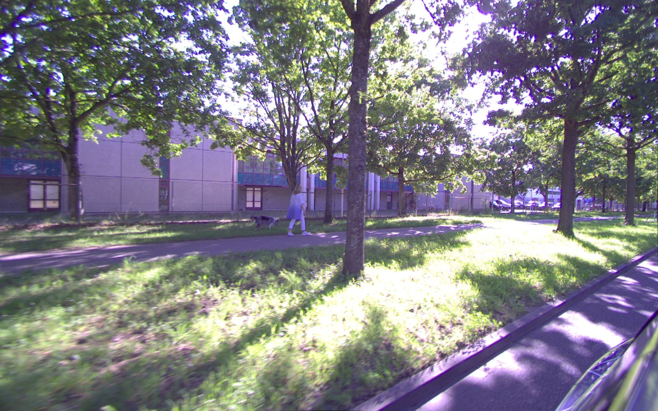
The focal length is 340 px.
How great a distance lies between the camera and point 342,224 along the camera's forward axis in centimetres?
1500

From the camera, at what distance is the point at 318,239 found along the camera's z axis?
1023 cm

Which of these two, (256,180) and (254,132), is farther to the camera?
(256,180)

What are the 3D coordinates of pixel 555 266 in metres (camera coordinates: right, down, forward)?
(4.65, 1.26, 6.84)

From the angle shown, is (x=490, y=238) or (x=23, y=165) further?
(x=23, y=165)

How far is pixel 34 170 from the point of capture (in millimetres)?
25137

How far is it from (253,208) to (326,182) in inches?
365

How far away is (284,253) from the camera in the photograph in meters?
7.48

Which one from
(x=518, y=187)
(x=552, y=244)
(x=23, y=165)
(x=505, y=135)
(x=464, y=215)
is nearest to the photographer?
(x=552, y=244)

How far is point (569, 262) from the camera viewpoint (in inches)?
306

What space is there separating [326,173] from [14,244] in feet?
123

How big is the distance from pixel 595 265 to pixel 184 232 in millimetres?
10856

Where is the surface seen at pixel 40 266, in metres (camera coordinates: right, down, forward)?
(-4.47, 0.99, 5.35)

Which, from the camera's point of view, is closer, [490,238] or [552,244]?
[552,244]

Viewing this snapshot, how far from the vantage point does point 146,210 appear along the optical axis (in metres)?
25.0

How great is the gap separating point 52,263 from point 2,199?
27829mm

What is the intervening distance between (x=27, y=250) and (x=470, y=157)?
21.3 meters

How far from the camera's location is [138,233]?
10.2 meters

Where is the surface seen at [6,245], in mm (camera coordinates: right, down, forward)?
(-6996, 919, 7481)

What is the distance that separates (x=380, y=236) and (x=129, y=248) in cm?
730

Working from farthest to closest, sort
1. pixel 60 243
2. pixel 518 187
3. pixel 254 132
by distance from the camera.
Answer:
pixel 518 187 > pixel 254 132 > pixel 60 243

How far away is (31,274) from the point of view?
5148 millimetres

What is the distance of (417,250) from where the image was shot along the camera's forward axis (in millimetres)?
8753
